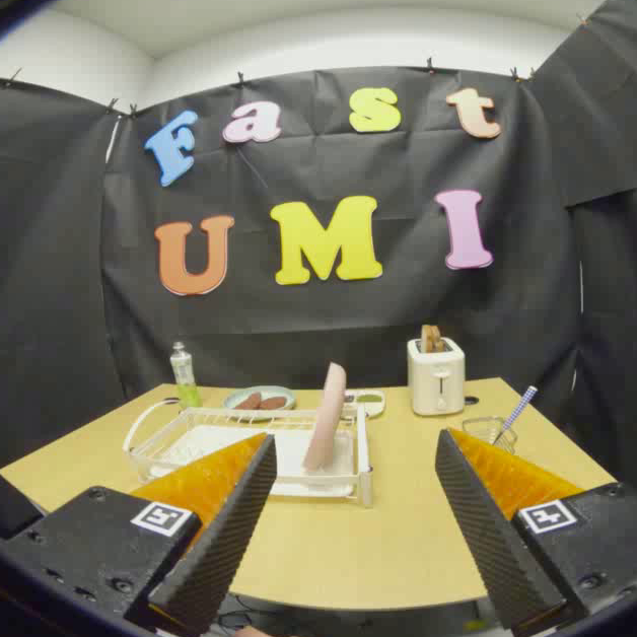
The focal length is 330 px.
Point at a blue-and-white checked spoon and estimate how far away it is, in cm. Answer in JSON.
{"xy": [516, 412], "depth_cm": 43.5}
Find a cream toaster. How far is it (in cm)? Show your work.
Location: (436, 375)
Edge pixels: (407, 377), (463, 375)
Apparent size = sqrt((463 - 407)**2 + (377 - 375)**2) = 56 px
Actual size ~ 12.8 cm
Depth = focal length * actual size / apparent size = 330 * 12.8 / 56 = 75.4 cm
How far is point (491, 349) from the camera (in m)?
1.020
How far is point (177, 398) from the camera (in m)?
0.829
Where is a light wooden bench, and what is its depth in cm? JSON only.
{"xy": [349, 545], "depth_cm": 29.6}
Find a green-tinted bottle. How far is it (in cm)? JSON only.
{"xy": [183, 373], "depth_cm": 75.5}
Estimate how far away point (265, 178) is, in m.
0.985
